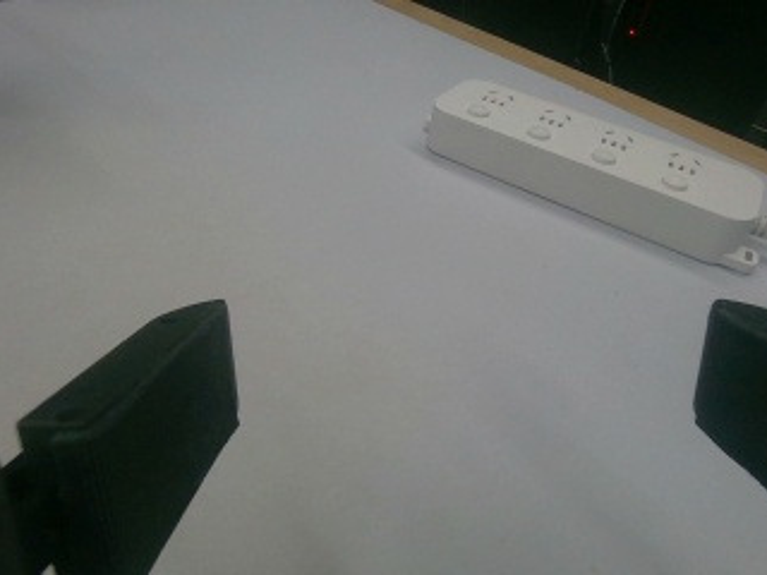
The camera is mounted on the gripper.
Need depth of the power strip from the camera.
281 mm
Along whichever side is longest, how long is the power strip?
190 mm
